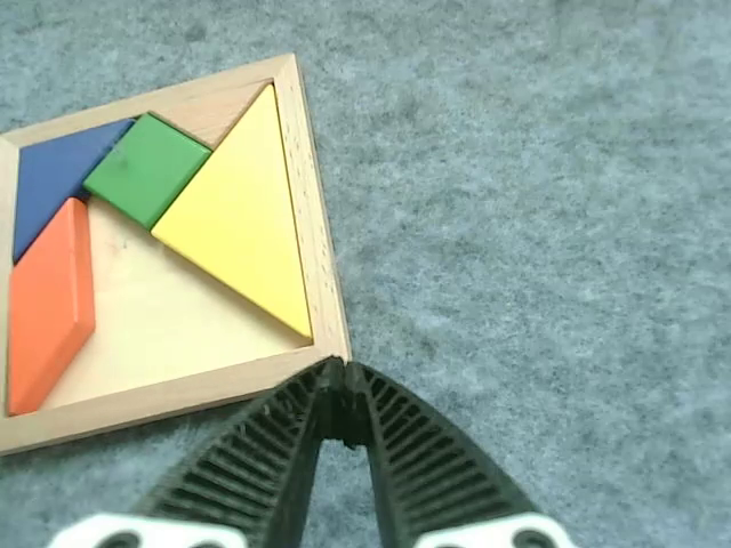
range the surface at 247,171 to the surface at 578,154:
11 cm
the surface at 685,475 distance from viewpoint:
13 cm
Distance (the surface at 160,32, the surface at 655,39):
19 cm
